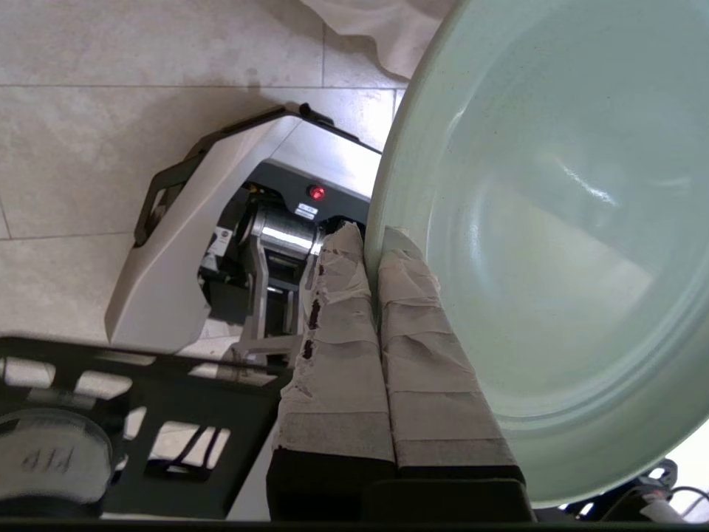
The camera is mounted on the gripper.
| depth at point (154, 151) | 106.3 cm |
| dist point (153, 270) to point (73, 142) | 36.5 cm |
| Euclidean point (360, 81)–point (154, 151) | 49.3 cm |
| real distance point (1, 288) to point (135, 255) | 47.7 cm |
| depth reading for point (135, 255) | 93.2 cm |
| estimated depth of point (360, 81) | 110.5 cm |
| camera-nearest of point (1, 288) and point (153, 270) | point (153, 270) |
